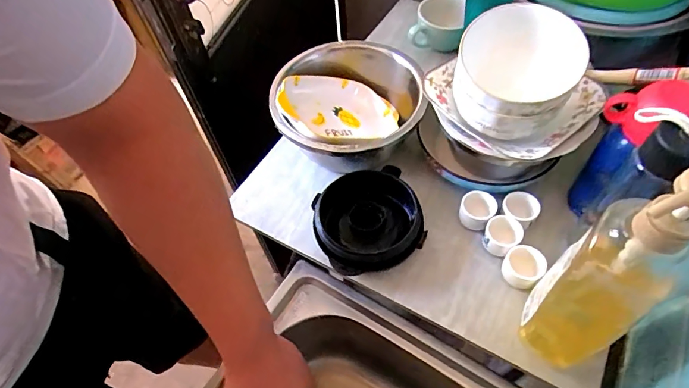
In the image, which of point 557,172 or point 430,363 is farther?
point 557,172

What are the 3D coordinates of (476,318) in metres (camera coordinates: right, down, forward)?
(0.154, 0.145, 0.484)

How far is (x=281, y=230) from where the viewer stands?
56.5 cm

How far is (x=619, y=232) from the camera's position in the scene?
32.4 cm

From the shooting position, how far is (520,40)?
18.36 inches

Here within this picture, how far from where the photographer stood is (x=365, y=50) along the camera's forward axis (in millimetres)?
631

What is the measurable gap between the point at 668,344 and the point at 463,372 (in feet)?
0.680

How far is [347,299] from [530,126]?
310mm

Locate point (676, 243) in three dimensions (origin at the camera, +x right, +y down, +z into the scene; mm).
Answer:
(224, 33, 281)

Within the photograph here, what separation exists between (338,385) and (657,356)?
0.416 m

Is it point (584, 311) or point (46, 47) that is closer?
point (46, 47)

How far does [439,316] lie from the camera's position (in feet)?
1.603

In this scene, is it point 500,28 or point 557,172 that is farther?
point 557,172

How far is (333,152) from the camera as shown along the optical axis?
0.516 metres

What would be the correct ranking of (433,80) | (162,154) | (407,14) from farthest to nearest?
(407,14), (433,80), (162,154)

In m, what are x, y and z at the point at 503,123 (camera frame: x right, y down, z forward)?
(0.173, -0.077, 0.451)

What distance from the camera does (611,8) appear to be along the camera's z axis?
1.935 feet

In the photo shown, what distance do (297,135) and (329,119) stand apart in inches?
3.75

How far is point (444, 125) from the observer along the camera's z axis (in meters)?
0.513

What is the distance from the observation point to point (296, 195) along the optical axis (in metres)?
0.596

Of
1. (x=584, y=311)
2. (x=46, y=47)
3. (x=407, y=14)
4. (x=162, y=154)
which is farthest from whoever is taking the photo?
(x=407, y=14)

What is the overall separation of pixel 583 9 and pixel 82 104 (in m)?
0.654

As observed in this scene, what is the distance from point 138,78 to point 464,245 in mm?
414
